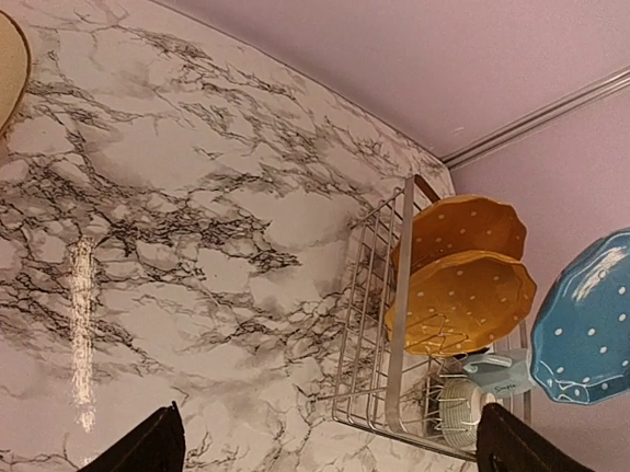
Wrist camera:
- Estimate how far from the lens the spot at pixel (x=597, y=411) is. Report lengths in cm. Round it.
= 55
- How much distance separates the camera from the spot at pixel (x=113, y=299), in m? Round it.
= 0.25
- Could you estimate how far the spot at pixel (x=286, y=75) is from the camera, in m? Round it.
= 0.52
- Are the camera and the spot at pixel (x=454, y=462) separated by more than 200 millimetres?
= Yes
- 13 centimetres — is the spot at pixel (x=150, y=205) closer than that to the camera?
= No
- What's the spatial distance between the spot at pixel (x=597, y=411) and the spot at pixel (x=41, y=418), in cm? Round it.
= 89
